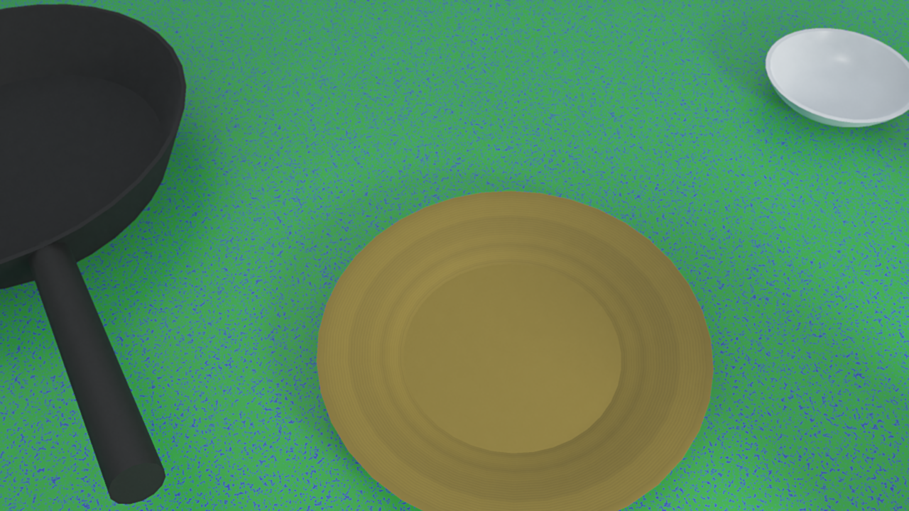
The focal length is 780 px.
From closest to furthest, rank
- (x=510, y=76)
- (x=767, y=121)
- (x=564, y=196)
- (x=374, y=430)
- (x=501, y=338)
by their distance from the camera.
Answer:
(x=374, y=430) < (x=501, y=338) < (x=564, y=196) < (x=767, y=121) < (x=510, y=76)

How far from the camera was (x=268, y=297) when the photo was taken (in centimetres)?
44.1

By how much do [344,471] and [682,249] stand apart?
229 mm

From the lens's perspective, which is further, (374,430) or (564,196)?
(564,196)

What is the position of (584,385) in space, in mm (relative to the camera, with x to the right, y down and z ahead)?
(67, 66, 398)

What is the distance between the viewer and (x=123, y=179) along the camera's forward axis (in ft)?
1.63

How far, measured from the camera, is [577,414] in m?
0.39

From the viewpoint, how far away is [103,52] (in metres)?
0.55

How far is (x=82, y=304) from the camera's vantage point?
377 millimetres

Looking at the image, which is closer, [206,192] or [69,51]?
[206,192]

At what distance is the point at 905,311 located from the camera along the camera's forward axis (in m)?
0.42

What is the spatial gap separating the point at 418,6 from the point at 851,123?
0.32 metres

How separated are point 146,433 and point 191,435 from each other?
7.0 cm

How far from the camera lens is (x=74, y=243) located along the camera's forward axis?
432 millimetres

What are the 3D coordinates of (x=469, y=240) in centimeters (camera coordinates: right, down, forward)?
(0.9, -0.8, 45.0)

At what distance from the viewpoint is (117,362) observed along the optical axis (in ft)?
1.17

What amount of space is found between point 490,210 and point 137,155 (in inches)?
9.36

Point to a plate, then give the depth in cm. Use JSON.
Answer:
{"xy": [515, 358], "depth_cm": 40.9}
